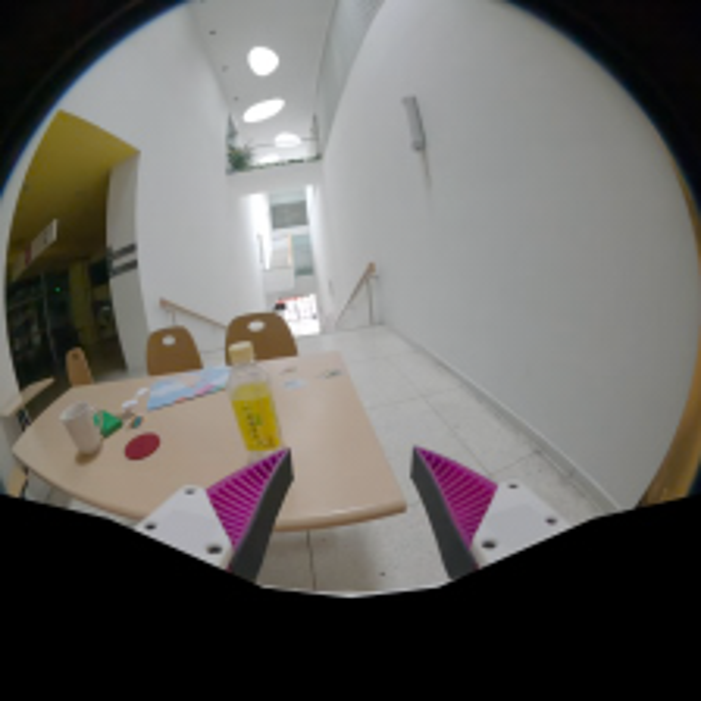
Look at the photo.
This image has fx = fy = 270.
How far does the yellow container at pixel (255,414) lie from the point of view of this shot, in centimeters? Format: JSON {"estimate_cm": 32}
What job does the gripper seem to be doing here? It may be approaching the table to pick something up, though the exact task isn't clear.
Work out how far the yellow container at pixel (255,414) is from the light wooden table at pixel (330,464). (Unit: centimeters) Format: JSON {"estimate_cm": 12}
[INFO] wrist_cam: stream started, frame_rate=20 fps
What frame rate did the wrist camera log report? 20 fps
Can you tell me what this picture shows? A fisheye view from a gripper with pink ribbed fingers facing a light wooden table that holds a bottle with a yellow label, a white cup and other small items, in a bright white-walled space with brown chairs.
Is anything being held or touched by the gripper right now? No, the gripper is open and doesn't appear to be holding anything.
